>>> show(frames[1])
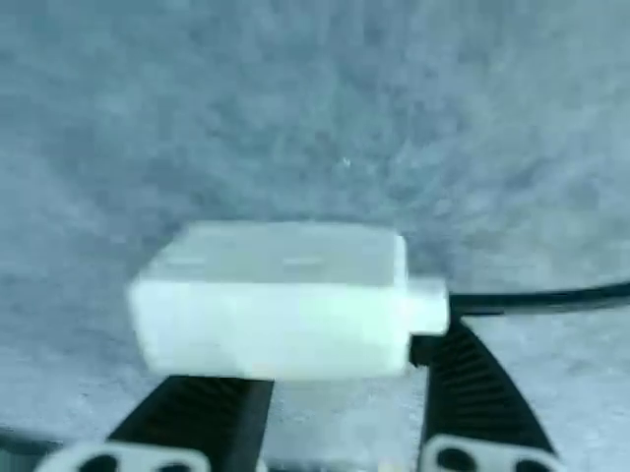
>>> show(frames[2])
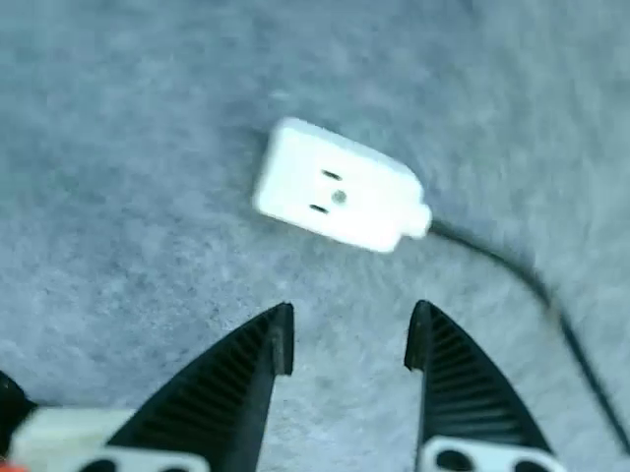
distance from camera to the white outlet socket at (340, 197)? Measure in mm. 145
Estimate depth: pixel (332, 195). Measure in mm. 145
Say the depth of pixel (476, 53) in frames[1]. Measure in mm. 76
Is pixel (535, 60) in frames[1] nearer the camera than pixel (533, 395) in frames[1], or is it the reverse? pixel (535, 60) in frames[1]
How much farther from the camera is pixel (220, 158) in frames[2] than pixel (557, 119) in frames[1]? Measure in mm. 72
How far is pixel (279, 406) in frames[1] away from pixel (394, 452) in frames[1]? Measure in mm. 55
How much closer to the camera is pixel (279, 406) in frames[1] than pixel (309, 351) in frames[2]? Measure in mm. 31
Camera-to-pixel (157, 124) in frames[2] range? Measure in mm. 149
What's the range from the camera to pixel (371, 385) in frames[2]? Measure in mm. 201
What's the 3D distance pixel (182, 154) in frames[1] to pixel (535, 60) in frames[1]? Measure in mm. 68
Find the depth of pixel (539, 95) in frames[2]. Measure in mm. 143
